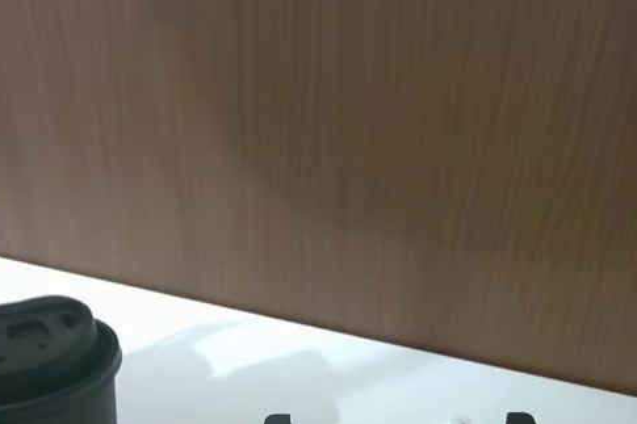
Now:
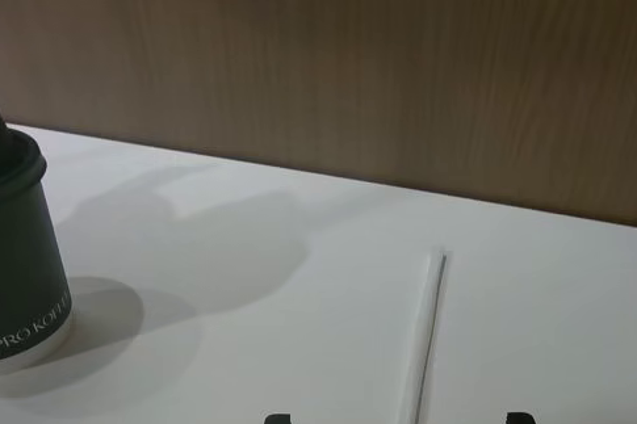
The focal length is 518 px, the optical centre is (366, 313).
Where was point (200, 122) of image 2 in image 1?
[237, 282]
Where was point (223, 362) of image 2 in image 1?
out of view
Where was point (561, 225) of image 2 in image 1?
[568, 393]
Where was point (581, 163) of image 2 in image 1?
[584, 338]
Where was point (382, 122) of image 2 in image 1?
[404, 293]
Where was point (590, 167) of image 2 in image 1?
[592, 342]
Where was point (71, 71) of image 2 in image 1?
[126, 233]
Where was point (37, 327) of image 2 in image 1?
out of view
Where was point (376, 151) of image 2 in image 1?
[397, 317]
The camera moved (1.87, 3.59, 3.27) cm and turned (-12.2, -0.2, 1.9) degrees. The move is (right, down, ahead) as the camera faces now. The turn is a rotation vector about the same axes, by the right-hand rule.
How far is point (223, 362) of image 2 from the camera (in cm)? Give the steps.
In image 1: out of view, so can't triangulate
Depth ≈ 25.9 cm
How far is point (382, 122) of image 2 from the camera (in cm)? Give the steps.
In image 1: (404, 293)
Lens distortion: small
Corrected for the turn = (404, 293) rotated by (12.2, 0.2, -1.9) degrees = (404, 179)
Shift in y = 179 - 122 = 57 px
Pixels from centre = 179 - 313 = -134 px
Depth = (focal length · move down - pixels from centre · move ahead) / shift = (518 · 3.59 - (-134) · 3.27) / 57 = (1859.62 - (-438.18)) / 57 = 2297.8 / 57 = 40.3 cm
